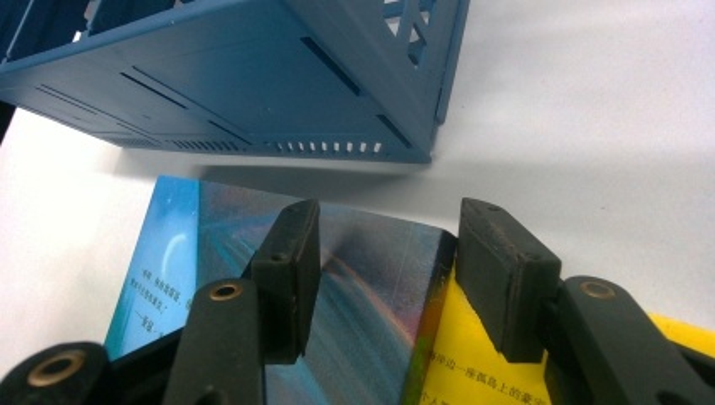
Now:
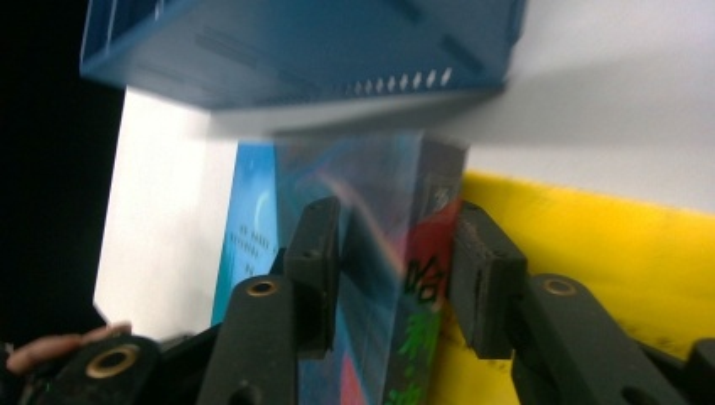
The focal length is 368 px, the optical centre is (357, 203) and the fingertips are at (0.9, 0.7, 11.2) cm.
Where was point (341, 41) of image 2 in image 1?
[279, 102]
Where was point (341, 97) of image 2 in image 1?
[273, 153]
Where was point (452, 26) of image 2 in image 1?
[387, 106]
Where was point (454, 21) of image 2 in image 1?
[388, 102]
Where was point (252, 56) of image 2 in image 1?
[180, 102]
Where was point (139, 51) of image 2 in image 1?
[43, 73]
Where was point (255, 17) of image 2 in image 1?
[191, 64]
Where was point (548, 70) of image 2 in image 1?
[468, 155]
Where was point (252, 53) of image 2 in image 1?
[181, 99]
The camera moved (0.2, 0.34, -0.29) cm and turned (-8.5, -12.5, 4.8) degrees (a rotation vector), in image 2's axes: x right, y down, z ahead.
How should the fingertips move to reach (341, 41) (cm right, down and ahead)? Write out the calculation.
Match in image 1: (279, 102)
Lens distortion: small
Without the rotation = (279, 102) rotated by (8.5, 12.5, -4.8) degrees = (348, 47)
Disparity in x = 348 - 341 = 7 px, too small to triangulate
Depth ≈ 11.5 cm
Right of the camera = (x - centre x) × depth / focal length = (341 - 357) × 11.5 / 368 = -0.5 cm
Down from the camera = (y - centre y) × depth / focal length = (41 - 203) × 11.5 / 368 = -5.1 cm
Offset = (right, down, depth) - fingertips = (-0.5, -5.1, 11.5) - (0.9, 0.7, 11.2) = (-1.4, -5.8, 0.3) cm
Between the fingers? no
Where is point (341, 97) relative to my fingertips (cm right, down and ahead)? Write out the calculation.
Match in image 1: (273, 153)
Lens distortion: small
Without the rotation = (273, 153) rotated by (8.5, 12.5, -4.8) degrees = (347, 102)
Disparity in x = 347 - 341 = 6 px, too small to triangulate
Depth ≈ 18.0 cm
Right of the camera = (x - centre x) × depth / focal length = (341 - 357) × 18.0 / 368 = -0.8 cm
Down from the camera = (y - centre y) × depth / focal length = (97 - 203) × 18.0 / 368 = -5.2 cm
Offset = (right, down, depth) - fingertips = (-0.8, -5.2, 18.0) - (0.9, 0.7, 11.2) = (-1.7, -5.9, 6.8) cm
Between the fingers? no
